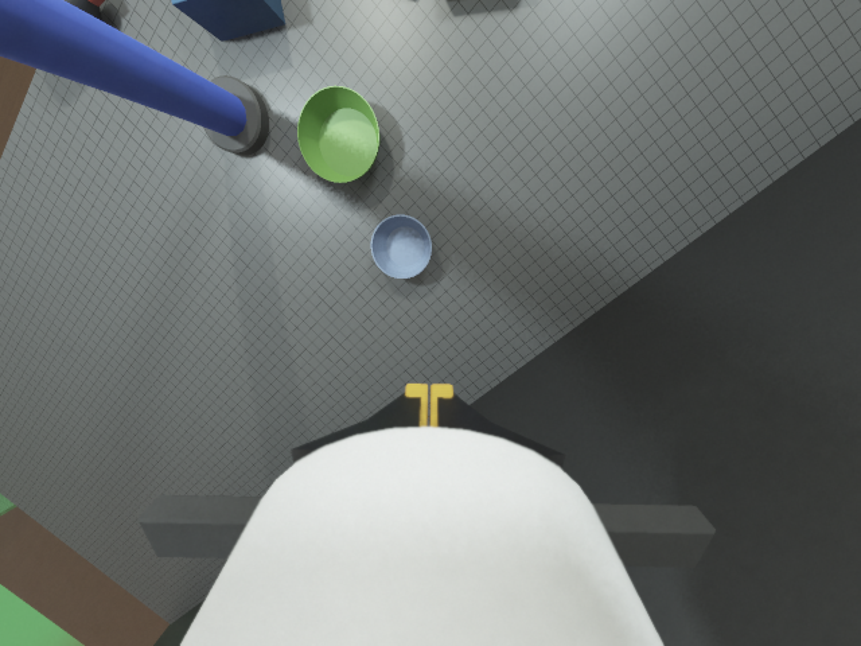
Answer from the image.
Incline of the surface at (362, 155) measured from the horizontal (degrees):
0°
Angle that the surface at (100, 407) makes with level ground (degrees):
0°
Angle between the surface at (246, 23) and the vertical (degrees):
0°
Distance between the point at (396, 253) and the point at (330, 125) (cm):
18.8cm
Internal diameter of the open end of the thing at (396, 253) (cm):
8.0cm
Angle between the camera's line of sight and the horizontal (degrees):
72°
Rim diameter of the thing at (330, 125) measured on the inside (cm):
10.5cm
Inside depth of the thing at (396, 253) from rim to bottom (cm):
2.7cm
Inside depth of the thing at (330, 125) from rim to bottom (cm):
3.3cm
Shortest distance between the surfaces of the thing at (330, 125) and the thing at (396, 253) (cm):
6.0cm
